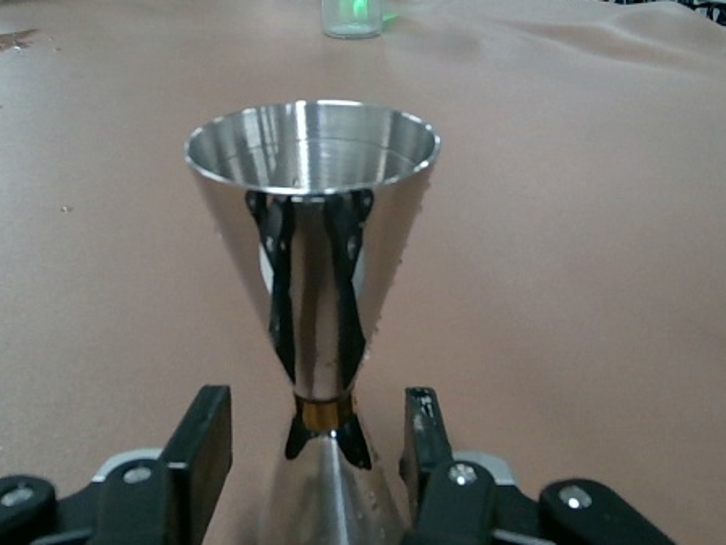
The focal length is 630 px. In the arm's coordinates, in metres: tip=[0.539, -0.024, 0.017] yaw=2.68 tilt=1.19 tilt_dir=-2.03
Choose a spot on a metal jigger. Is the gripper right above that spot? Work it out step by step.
Metal jigger: at (311, 259)
Going straight down, the gripper lands at: (322, 493)
Offset right in the picture ≈ 0.004 m
Offset up in the picture ≈ -0.021 m (measured parallel to the ground, though from here the point appears above the landing spot)
Picture right, in the arm's axes = (cos(yaw), sin(yaw)) = (cos(2.68), sin(2.68)) = (-0.895, 0.445)
Picture up, in the arm's axes = (-sin(yaw), cos(yaw)) = (-0.445, -0.895)
Move = offset right * picture right + offset up * picture up = 0.004 * (-0.895, 0.445) + (-0.021) * (-0.445, -0.895) = (0.006, 0.021) m
Goal = tip + move = (0.539, -0.024) + (0.006, 0.021) = (0.545, -0.003) m
Distance to move = sqrt(0.006^2 + 0.021^2) = 0.022 m
Lined up (within 0.02 m)? 0.022 >= 0.02, so no
